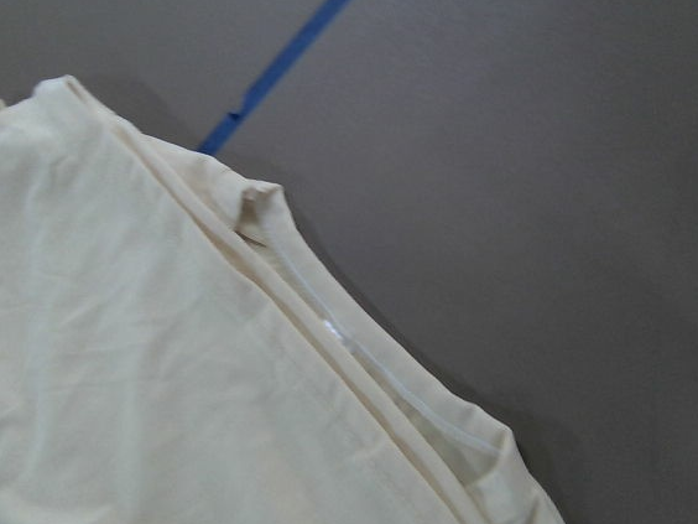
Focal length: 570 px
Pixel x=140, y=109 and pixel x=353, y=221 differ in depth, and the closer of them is pixel x=353, y=221.
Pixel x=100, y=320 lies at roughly 29 cm from the camera.
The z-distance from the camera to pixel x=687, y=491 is 20 cm.
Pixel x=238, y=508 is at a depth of 26 cm.
